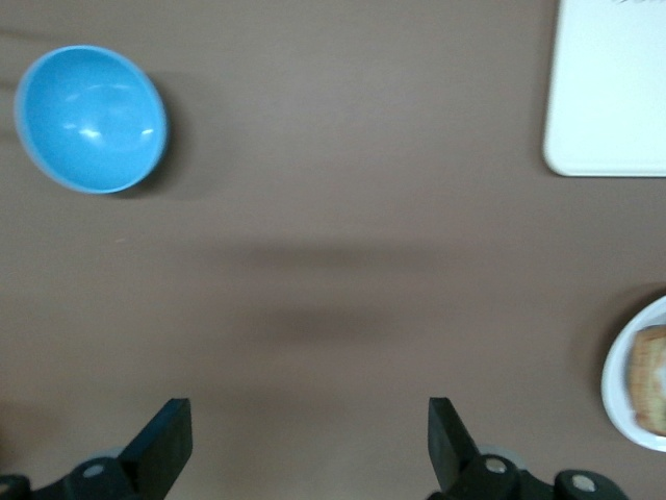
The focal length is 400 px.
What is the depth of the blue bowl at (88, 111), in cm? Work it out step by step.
Real size ≈ 13.9 cm
Edge pixels: (41, 168), (140, 68)
Size in the image = √((140 - 41)² + (168 - 68)²) = 141 px
Distance = focal length × real size / size in the image = 400 × 13.9 / 141 = 39.4 cm
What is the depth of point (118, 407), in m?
0.506
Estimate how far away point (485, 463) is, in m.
0.105
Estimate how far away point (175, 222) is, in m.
0.457
